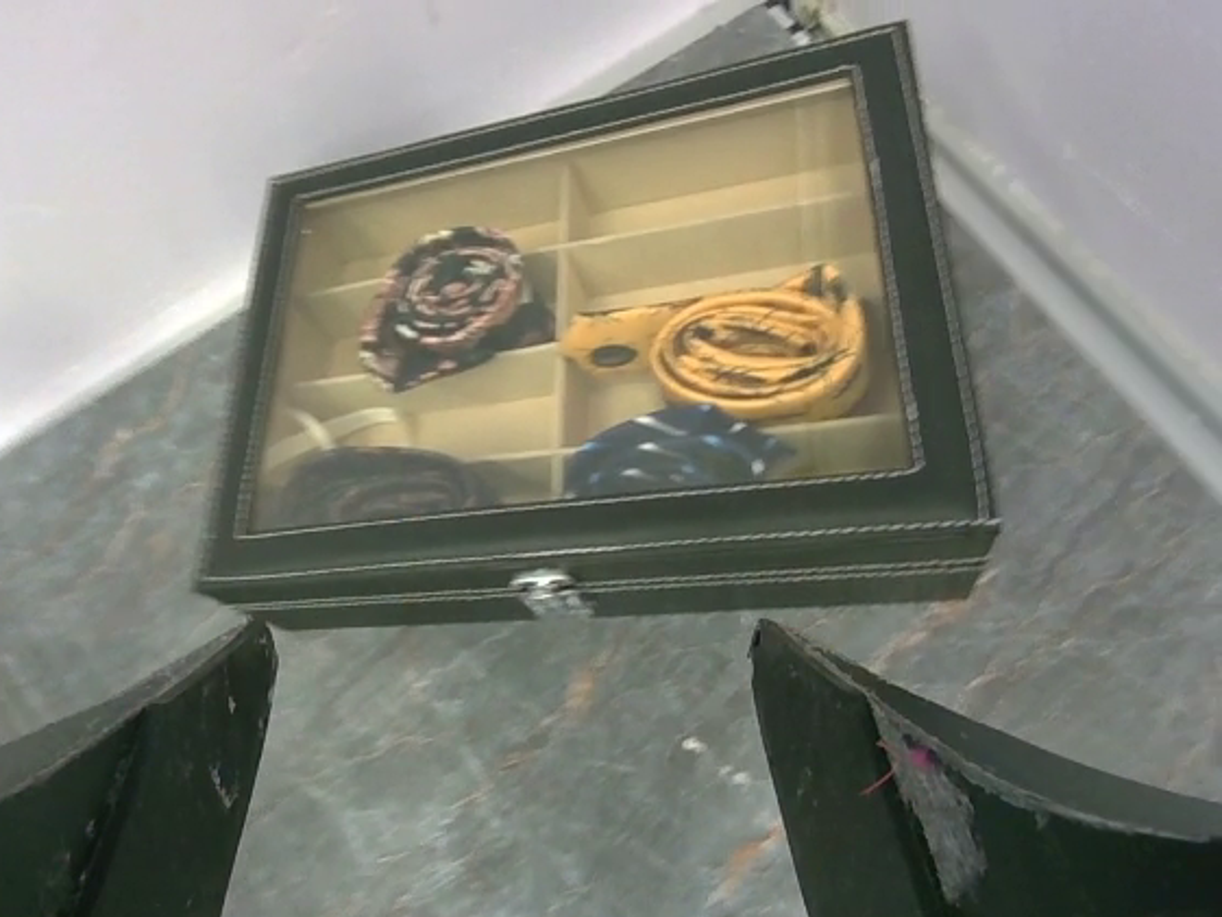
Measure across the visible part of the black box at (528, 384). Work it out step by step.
Physical span: about 32.5 cm
Opposite edges: (227, 440), (953, 306)
Span in the image = sqrt((953 - 227)^2 + (440 - 306)^2) = 738 px
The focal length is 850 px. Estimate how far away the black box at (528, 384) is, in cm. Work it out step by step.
Depth = focal length * physical span / span in the image = 850 * 32.5 / 738 = 37.4 cm
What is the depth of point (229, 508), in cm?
40.2
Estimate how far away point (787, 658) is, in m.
0.130
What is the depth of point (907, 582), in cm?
33.7
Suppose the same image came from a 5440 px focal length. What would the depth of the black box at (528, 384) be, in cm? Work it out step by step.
Depth = focal length * physical span / span in the image = 5440 * 32.5 / 738 = 239.6 cm
